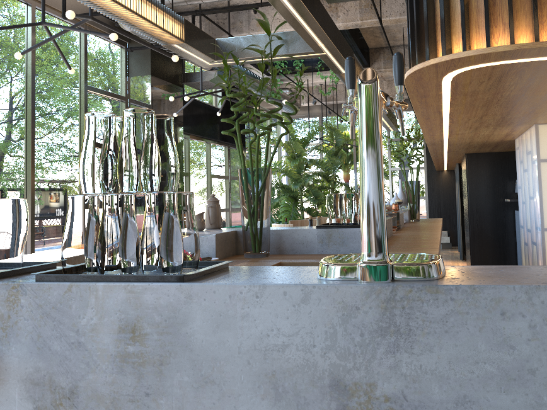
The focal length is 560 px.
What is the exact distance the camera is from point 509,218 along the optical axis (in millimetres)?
8561

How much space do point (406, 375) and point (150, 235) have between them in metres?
0.65

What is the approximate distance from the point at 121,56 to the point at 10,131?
257 centimetres

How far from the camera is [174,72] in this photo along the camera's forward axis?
8967mm

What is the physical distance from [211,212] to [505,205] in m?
6.29

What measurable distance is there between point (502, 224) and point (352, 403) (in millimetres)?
8157

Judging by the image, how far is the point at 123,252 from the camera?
140 cm

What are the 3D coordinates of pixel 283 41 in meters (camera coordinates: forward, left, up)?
(3.53, -0.06, 1.05)

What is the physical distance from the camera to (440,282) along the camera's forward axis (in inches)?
45.5

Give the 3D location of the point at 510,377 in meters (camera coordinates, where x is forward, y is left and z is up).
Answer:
(1.09, -0.46, -0.33)

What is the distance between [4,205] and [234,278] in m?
0.73

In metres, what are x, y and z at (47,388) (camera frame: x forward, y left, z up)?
(1.40, 0.53, -0.43)

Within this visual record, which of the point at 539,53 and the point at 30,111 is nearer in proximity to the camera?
the point at 539,53

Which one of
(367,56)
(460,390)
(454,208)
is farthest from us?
(454,208)

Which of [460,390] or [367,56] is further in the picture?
[367,56]

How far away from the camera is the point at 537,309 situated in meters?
1.07

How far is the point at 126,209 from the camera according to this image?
1416 mm

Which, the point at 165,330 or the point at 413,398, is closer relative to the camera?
the point at 413,398

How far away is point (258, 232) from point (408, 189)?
13.7 ft

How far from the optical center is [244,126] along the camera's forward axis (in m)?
12.1

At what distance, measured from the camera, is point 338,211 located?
11.1 feet

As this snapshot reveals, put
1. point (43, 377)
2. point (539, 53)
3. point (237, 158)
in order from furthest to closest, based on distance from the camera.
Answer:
point (237, 158)
point (539, 53)
point (43, 377)

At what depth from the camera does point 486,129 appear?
5500 millimetres
